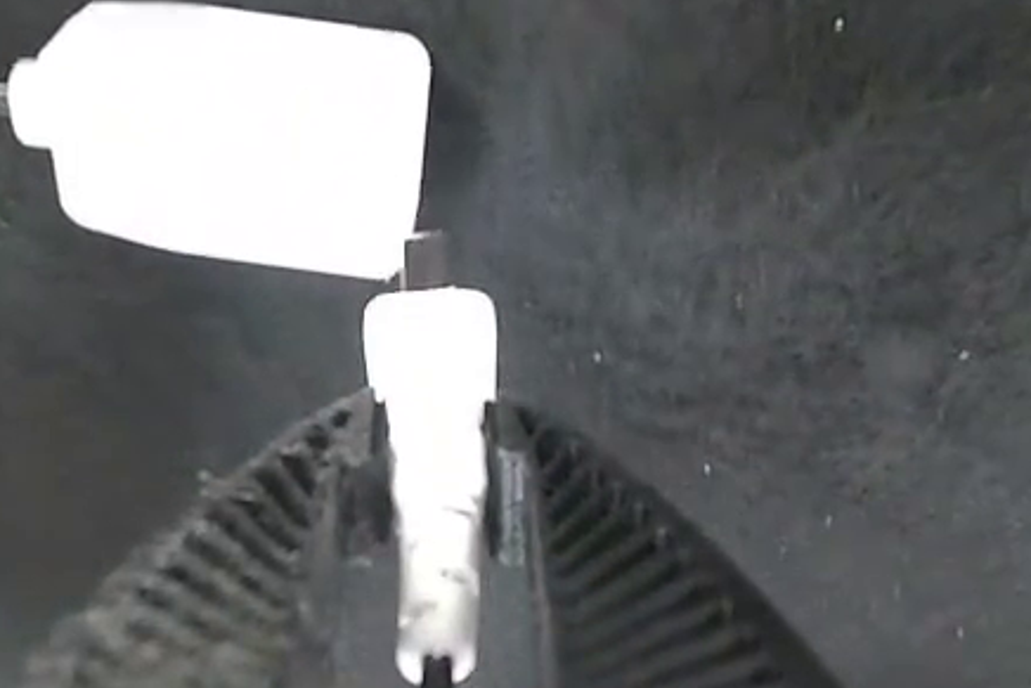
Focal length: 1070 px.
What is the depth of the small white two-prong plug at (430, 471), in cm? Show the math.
Physical span: about 4.1 cm
Endpoints: (430, 291), (430, 653)
Span in pixels = 653 - 291 = 362 px
Distance = focal length * physical span / span in pixels = 1070 * 4.1 / 362 = 12.1 cm
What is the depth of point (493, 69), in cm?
15.3
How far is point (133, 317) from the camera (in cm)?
18.1
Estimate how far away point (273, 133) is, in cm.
13.8
